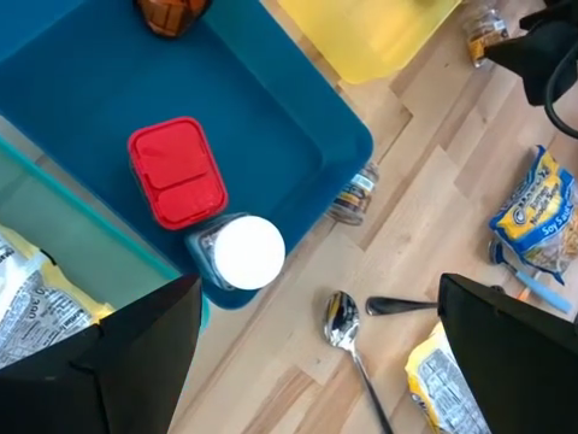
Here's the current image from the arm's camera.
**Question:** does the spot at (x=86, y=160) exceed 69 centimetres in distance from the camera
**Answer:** No.

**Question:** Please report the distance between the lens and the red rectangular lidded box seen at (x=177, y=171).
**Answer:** Roughly 24.6 centimetres.

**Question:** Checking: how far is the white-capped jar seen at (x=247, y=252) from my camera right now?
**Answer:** Roughly 23.5 centimetres.

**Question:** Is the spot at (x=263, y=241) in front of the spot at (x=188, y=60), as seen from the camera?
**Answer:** Yes.

